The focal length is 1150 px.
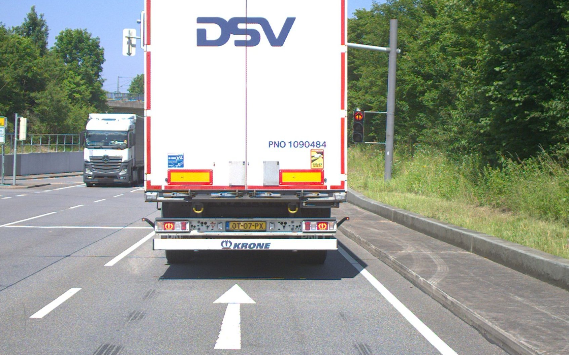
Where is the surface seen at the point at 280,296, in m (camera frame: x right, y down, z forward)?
(-0.05, 1.40, 13.66)

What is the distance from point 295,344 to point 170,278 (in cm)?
560

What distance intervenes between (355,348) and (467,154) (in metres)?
28.2

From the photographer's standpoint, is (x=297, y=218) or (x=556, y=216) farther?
(x=556, y=216)

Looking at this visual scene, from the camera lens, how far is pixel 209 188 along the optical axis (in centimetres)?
1434

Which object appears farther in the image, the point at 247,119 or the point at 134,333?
the point at 247,119

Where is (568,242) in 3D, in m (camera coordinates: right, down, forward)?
(4.36, 0.99, 17.72)

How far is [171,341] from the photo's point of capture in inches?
396

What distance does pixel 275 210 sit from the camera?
58.4 ft

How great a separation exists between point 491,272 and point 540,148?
12230mm

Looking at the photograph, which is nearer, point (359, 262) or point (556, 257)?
point (556, 257)

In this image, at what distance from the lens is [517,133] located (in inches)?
1143

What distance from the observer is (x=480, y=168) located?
32518 millimetres

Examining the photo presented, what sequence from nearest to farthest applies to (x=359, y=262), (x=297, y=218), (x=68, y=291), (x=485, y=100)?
(x=68, y=291) → (x=297, y=218) → (x=359, y=262) → (x=485, y=100)

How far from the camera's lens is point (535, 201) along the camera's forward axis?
871 inches

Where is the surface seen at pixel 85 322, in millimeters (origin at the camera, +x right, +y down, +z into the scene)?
(-1934, 1402, 11205)

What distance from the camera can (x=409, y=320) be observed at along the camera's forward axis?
11.4 meters

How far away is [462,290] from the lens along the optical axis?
523 inches

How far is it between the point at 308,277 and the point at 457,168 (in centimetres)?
1878

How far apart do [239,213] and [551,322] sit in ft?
21.7

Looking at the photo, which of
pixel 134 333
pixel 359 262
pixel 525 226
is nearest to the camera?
pixel 134 333

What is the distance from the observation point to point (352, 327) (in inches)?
436

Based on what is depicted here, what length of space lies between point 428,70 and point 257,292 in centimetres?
3293
